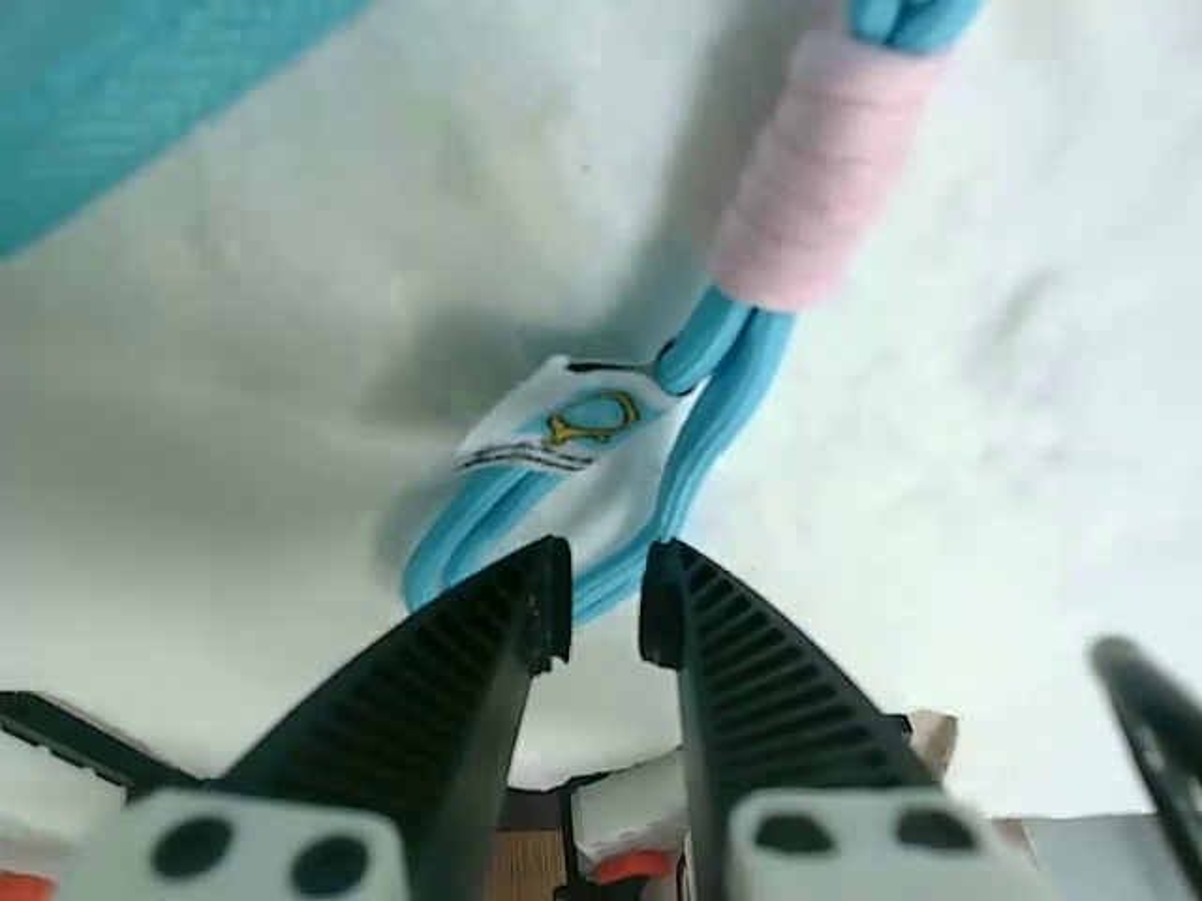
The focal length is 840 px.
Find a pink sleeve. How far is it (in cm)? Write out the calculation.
Position in the image: (829, 158)
Endpoints: (763, 306), (875, 48)
Apparent size = √((875 − 763)² + (306 − 48)²) = 281 px
True size ≈ 3.3 cm
Distance from the camera = focal length × true size / apparent size = 840 × 3.3 / 281 = 9.9 cm
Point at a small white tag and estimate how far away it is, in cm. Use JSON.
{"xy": [577, 408], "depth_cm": 12.7}
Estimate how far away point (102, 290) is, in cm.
10.5
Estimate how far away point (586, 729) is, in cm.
22.8
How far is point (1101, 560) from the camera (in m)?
0.193
